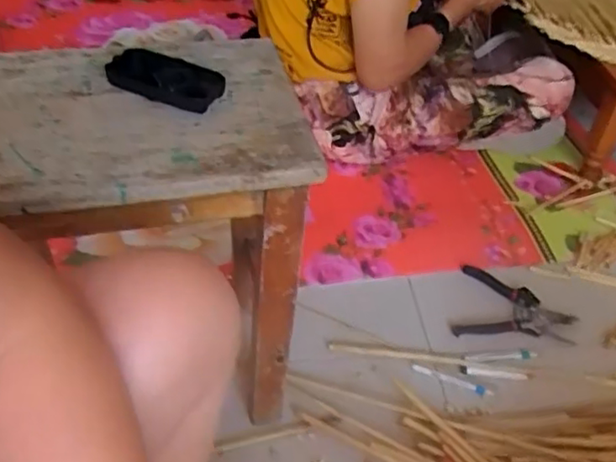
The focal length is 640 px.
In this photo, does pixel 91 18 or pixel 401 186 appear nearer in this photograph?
pixel 401 186

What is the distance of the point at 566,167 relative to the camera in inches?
53.17

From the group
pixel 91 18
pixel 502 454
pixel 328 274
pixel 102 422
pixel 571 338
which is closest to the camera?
pixel 102 422

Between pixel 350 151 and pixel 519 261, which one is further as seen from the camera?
pixel 350 151

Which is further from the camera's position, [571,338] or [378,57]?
[378,57]

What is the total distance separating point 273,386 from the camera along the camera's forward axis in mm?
814

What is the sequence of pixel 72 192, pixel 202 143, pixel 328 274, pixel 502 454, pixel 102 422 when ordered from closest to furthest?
pixel 102 422 → pixel 72 192 → pixel 202 143 → pixel 502 454 → pixel 328 274

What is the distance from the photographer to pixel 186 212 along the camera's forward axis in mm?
574

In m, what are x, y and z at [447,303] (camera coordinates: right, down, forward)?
(0.229, 0.120, 1.053)

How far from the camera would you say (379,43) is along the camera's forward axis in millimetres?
1149

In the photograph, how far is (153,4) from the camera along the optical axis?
5.812 ft

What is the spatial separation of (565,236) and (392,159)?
0.358m

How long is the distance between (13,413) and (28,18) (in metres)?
1.631

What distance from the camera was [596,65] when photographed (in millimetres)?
1219

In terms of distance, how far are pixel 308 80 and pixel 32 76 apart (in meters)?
0.620

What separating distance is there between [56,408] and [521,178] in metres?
1.159

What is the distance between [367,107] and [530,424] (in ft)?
2.037

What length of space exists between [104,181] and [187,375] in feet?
0.656

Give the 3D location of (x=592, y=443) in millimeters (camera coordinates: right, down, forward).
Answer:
(374, 281, 844)

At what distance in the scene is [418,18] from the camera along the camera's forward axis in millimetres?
1147

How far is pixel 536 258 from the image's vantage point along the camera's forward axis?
1.133 m

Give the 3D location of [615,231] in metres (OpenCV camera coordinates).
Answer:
(0.569, 0.001, 1.185)

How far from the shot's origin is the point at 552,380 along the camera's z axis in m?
0.952
